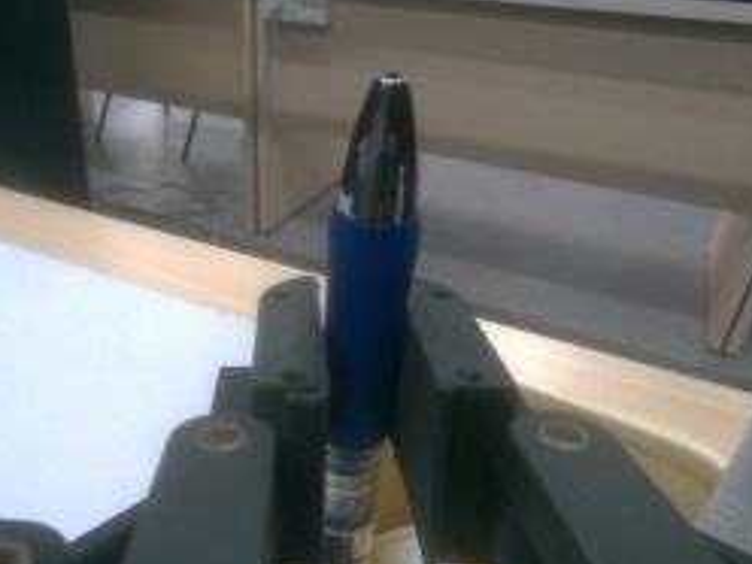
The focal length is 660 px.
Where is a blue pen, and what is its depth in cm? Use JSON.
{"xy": [371, 219], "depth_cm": 8.5}
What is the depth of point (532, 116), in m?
1.482
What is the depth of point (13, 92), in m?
1.316
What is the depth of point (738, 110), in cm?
129.8
